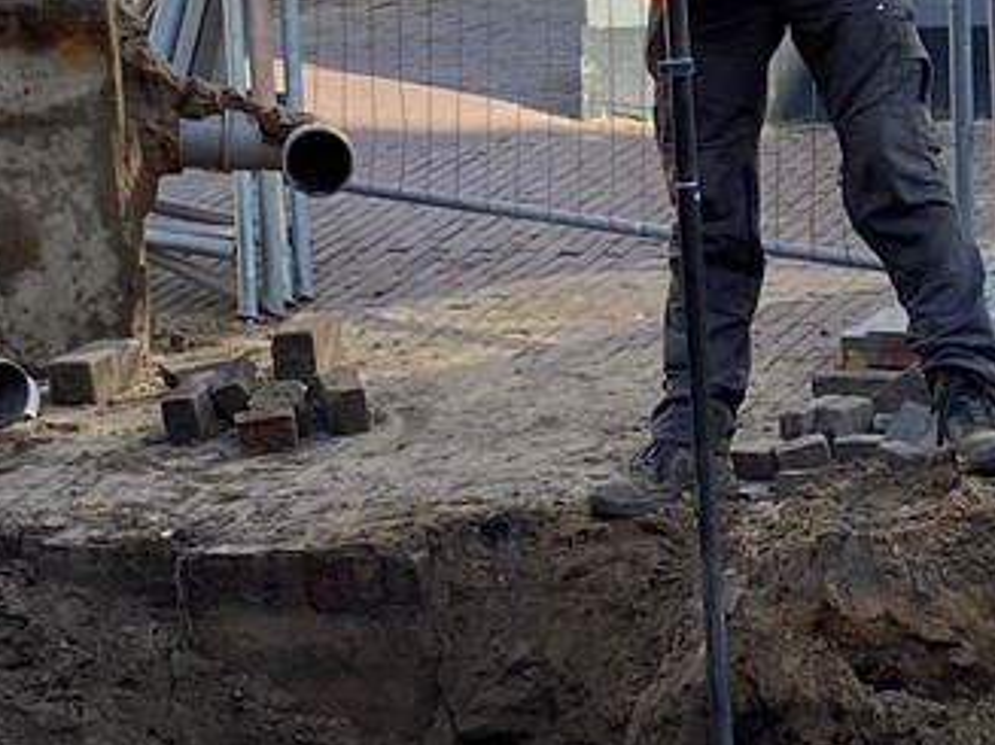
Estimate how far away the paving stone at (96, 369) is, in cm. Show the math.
Endpoints: (46, 377), (145, 370)
Real span ≈ 24.3 cm
Span in the image = √((145 - 46)² + (377 - 370)²) = 99 px
Focal length ≈ 2950 px
Depth = focal length · real span / span in the image = 2950 · 24.3 / 99 = 724.1 cm
